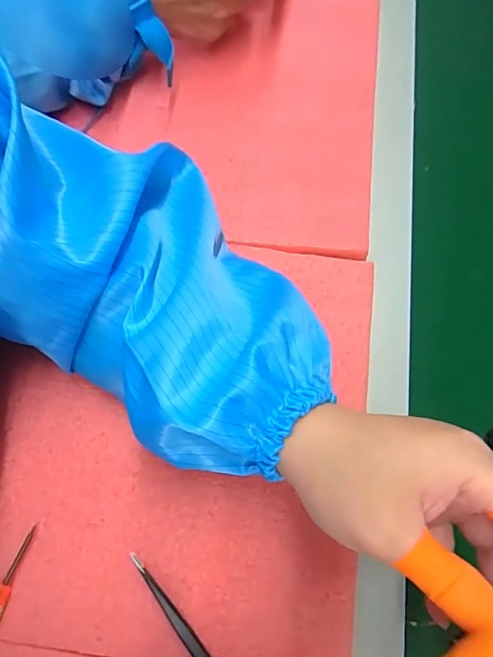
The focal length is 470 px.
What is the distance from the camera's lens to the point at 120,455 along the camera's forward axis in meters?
0.274

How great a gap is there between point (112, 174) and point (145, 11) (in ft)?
0.643

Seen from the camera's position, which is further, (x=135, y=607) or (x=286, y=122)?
(x=286, y=122)

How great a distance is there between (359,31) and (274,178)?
15.3 cm

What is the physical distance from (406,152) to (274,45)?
535mm

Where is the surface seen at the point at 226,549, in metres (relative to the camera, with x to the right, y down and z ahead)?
(-0.012, 0.130, 0.253)

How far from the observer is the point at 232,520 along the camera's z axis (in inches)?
10.24

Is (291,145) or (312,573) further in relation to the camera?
(291,145)

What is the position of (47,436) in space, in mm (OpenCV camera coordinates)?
(-125, 70, 277)

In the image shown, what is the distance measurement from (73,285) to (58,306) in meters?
0.015

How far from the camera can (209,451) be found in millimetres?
218

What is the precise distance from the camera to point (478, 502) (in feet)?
0.553

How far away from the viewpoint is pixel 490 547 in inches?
7.63

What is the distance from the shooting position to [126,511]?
10.16 inches

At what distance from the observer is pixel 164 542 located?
0.827 ft

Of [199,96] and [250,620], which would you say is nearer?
[250,620]

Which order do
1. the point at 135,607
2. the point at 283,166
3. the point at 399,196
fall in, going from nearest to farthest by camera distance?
the point at 135,607
the point at 283,166
the point at 399,196

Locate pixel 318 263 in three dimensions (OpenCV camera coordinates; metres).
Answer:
(0.049, -0.041, 0.343)

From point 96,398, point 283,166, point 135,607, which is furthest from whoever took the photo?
point 283,166

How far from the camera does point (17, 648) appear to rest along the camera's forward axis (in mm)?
223

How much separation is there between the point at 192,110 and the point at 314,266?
171mm

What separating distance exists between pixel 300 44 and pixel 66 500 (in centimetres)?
40.3

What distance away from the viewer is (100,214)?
9.51 inches
